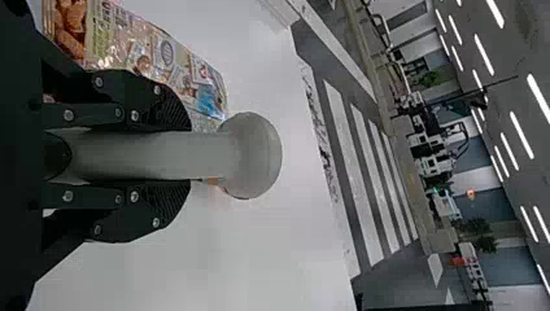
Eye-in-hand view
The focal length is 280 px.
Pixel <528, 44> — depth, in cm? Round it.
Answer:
471 centimetres.
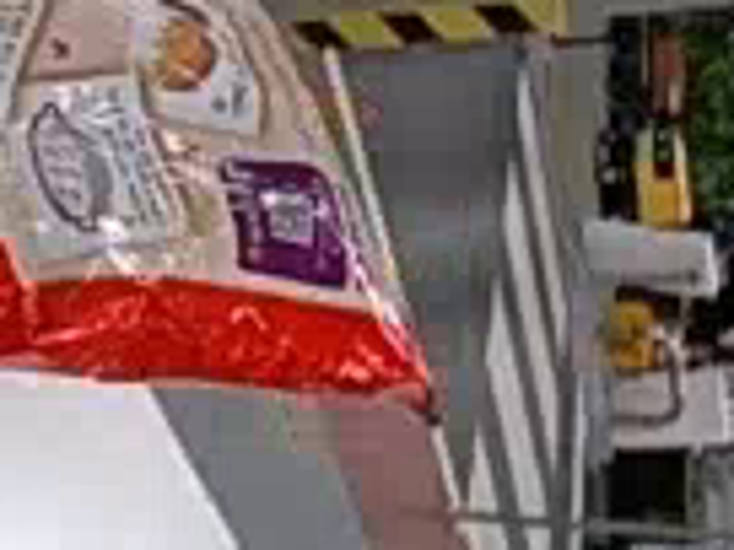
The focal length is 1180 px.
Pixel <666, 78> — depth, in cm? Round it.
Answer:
1074 centimetres.
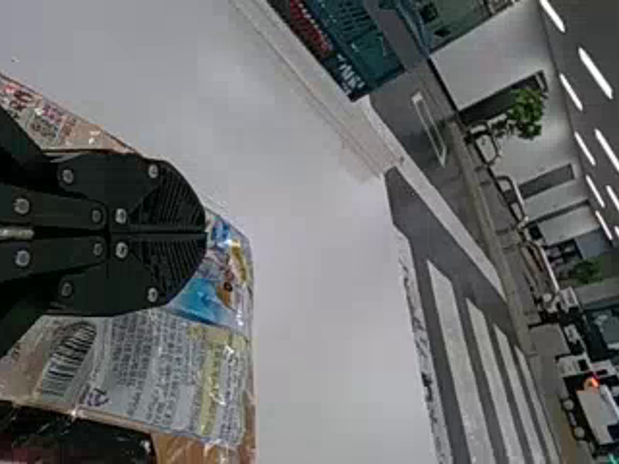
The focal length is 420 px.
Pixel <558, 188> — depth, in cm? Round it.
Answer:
877 centimetres.
